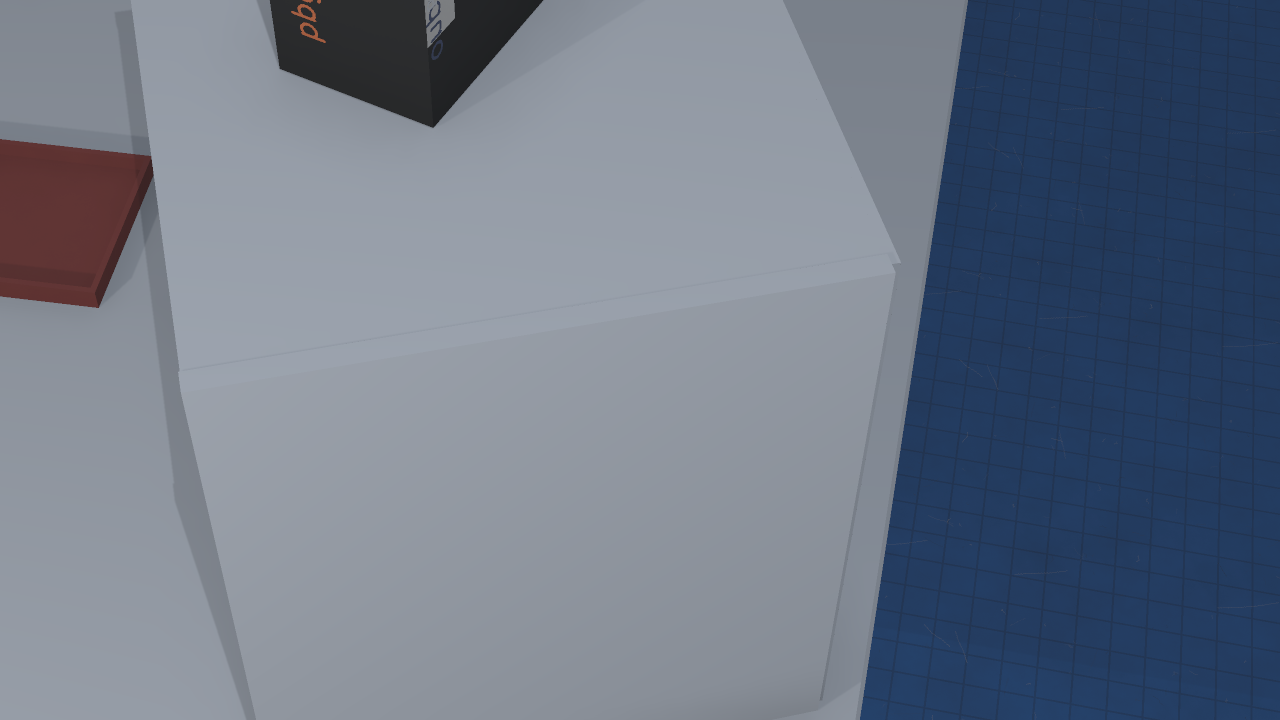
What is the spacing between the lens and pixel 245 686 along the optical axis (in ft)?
2.952

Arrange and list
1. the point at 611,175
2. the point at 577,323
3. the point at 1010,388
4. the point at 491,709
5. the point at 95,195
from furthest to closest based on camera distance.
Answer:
1. the point at 1010,388
2. the point at 95,195
3. the point at 491,709
4. the point at 611,175
5. the point at 577,323

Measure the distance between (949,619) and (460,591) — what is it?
1.024m

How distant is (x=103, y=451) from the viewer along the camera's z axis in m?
0.983

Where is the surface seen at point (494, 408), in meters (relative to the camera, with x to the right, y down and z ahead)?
(-0.049, 0.016, 0.685)

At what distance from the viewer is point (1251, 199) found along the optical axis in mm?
2062

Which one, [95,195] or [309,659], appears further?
[95,195]

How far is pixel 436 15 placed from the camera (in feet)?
2.267

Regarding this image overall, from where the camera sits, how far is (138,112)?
3.736 ft

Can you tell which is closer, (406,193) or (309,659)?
(406,193)

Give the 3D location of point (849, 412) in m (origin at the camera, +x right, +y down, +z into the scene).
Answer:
(0.076, 0.019, 0.736)

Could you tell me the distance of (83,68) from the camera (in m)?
1.161

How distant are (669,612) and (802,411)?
0.124m

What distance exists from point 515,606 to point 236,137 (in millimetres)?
207

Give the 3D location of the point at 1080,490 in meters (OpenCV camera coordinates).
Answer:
(0.395, 0.117, 1.815)

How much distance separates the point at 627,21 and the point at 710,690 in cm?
28.8

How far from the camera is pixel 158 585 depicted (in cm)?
93.3

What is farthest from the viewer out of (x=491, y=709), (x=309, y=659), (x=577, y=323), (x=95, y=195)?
(x=95, y=195)

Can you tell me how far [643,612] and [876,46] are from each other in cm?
50.0

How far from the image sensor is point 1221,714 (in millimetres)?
1668

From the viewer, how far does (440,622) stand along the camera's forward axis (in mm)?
774

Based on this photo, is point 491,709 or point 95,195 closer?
point 491,709

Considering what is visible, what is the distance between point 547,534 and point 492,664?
8.5 centimetres
